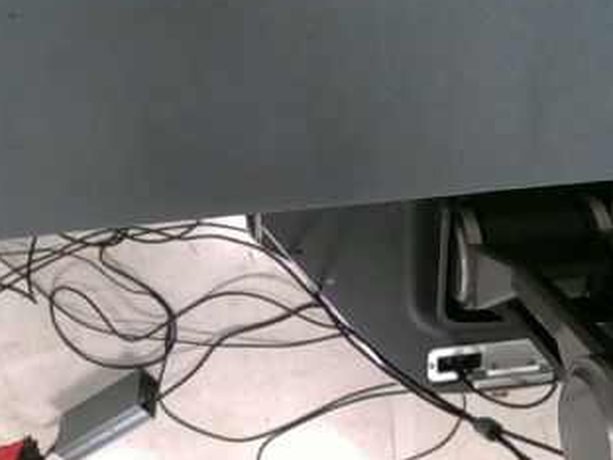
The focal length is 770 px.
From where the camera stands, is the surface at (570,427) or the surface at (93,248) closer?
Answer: surface at (570,427)
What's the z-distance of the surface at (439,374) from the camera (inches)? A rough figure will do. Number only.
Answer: 41
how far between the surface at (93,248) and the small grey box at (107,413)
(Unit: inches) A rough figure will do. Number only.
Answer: 13
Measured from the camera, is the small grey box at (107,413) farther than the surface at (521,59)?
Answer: Yes
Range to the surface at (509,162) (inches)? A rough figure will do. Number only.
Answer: 9
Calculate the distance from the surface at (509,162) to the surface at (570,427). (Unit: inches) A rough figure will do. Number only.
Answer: 17
